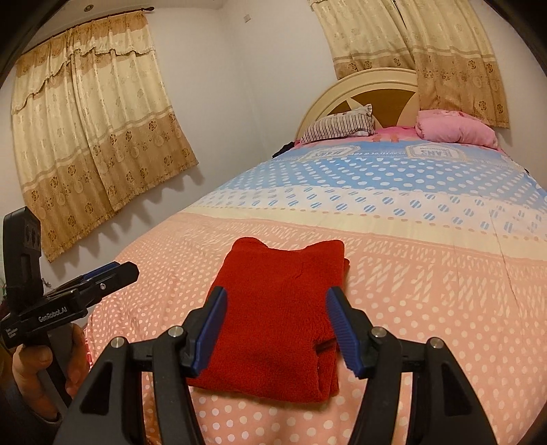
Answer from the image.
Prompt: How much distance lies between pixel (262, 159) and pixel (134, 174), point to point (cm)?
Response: 144.8

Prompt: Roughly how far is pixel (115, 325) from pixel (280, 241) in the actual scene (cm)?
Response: 41.8

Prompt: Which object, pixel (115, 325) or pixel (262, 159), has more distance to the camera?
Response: pixel (262, 159)

